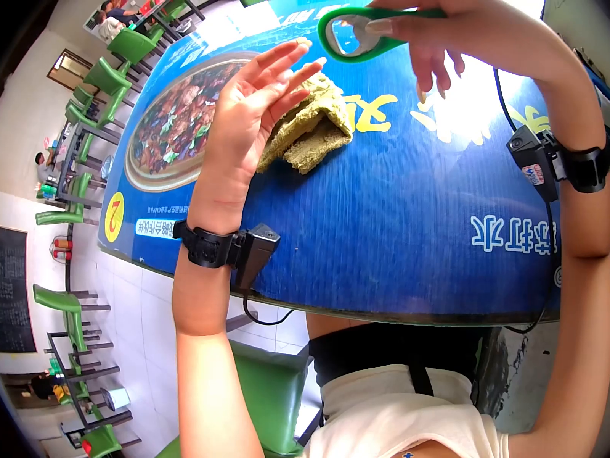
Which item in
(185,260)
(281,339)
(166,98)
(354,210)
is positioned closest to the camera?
(185,260)

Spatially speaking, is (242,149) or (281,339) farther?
(281,339)

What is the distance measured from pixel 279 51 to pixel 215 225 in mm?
172

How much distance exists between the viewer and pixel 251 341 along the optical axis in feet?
3.811

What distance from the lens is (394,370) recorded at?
1.084 feet

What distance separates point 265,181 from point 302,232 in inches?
3.25

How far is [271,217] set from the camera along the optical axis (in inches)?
11.20

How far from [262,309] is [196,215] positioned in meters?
1.070

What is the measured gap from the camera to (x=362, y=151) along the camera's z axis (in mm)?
263

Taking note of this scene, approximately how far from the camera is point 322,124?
258mm

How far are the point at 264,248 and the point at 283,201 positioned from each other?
74 millimetres

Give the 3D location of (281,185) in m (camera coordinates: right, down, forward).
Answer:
(-0.030, -0.053, 0.286)

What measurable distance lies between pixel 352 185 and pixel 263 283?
6.21 inches

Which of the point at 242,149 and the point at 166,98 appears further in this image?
the point at 166,98

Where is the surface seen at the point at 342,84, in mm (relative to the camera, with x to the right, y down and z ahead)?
(51, -209, 291)

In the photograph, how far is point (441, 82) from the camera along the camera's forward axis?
115 mm

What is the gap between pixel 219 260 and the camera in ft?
0.767

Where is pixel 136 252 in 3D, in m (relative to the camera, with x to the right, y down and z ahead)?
(-0.338, 0.043, 0.381)

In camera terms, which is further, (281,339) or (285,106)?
(281,339)

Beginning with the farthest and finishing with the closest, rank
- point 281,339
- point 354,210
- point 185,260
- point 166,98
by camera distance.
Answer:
point 281,339 → point 166,98 → point 354,210 → point 185,260

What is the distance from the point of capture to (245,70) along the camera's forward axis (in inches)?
6.80

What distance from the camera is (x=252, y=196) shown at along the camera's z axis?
0.292 m

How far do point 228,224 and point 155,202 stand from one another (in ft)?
0.862
